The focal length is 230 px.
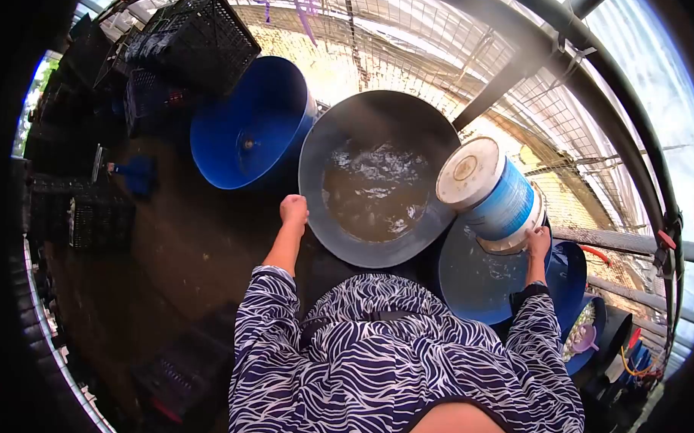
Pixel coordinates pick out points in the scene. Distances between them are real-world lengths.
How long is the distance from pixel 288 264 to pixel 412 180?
0.827 meters

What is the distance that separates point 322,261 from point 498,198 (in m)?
0.541

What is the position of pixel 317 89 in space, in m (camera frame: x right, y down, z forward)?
(-0.165, -0.683, 1.114)

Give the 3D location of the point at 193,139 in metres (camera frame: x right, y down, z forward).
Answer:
(-0.689, -0.339, 0.830)

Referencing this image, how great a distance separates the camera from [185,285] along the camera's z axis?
3.995 feet

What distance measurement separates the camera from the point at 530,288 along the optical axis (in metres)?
0.362

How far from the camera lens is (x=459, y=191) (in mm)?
531

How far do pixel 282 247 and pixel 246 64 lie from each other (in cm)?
85.1

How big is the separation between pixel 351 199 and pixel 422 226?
35.3cm

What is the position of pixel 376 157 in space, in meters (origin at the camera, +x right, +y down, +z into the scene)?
(0.137, -0.279, 1.073)

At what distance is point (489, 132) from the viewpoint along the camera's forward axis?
163.6 cm

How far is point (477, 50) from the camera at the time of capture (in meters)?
0.923

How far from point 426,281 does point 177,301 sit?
1.607m

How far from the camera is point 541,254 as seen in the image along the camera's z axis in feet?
1.315

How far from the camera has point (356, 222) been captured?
111.1 cm

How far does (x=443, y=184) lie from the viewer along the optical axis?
615 millimetres

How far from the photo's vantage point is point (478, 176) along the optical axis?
49.3 cm
